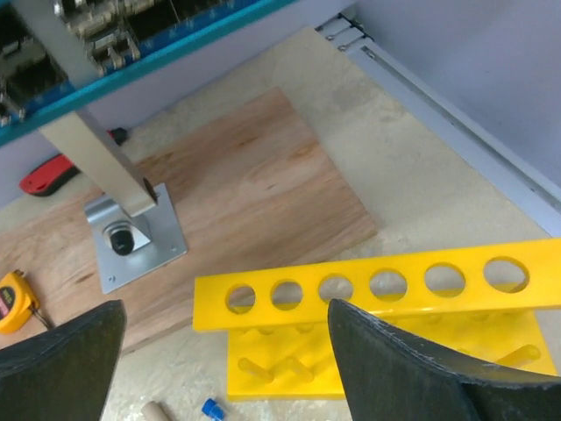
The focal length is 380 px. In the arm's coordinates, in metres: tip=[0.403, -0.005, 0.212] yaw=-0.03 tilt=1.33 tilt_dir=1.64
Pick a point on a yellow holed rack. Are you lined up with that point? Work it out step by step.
Yellow holed rack: at (265, 326)
Going straight down, the gripper lands at: (309, 385)
Offset right in the image ≈ -0.013 m
Offset up in the image ≈ 0.026 m
Image right, in the arm's axes = (cos(yaw), sin(yaw)) = (cos(-0.03), sin(-0.03)) = (1.000, -0.030)
Image up, in the arm's axes = (-sin(yaw), cos(yaw)) = (0.030, 1.000)
Move = offset right × image right + offset up × image up = -0.013 × (1.000, -0.030) + 0.026 × (0.030, 1.000) = (-0.012, 0.026) m
New position = tip + move = (0.403, -0.005) + (-0.012, 0.026) = (0.391, 0.021) m
Distance to move = √((-0.012)² + 0.026²) = 0.029 m
Lined up (within 0.02 m)? 0.029 ≥ 0.02, so no
